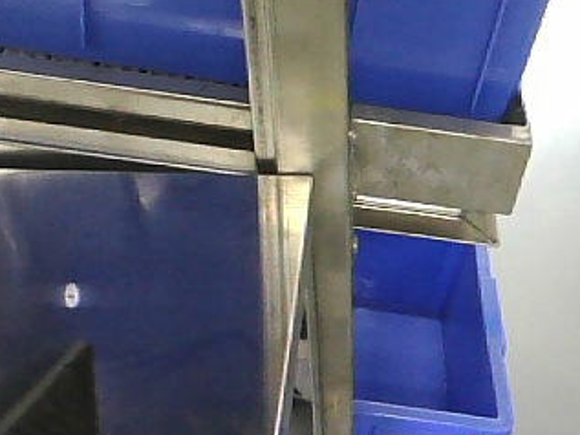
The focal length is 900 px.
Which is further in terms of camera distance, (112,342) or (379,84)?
(379,84)

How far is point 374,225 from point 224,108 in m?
0.15

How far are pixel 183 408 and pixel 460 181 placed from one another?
0.994ft

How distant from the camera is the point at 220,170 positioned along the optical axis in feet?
2.08

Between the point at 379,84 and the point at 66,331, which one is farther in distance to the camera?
the point at 379,84

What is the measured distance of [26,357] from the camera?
48.9cm

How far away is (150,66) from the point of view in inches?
26.66

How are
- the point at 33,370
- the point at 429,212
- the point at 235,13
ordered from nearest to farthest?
1. the point at 33,370
2. the point at 235,13
3. the point at 429,212

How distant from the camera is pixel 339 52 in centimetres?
55.4

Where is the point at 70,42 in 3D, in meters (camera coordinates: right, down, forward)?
(-0.160, -0.128, 0.675)

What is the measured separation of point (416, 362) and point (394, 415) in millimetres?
293

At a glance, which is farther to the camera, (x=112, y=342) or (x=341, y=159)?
(x=341, y=159)

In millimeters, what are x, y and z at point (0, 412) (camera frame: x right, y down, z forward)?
(-30, 20, 99)

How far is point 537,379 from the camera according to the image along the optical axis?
1487mm

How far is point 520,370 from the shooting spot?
150.2 cm

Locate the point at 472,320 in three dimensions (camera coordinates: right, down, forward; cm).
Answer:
(22.7, 12.9, 111.4)

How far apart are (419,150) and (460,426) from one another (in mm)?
390

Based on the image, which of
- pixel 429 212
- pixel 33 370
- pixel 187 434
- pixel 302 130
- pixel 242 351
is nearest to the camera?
pixel 33 370

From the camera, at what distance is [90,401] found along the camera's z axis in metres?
0.12

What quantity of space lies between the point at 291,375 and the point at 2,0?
0.36m

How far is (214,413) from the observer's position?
453mm

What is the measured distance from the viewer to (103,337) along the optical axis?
49.8 centimetres

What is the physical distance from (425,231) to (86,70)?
280 mm
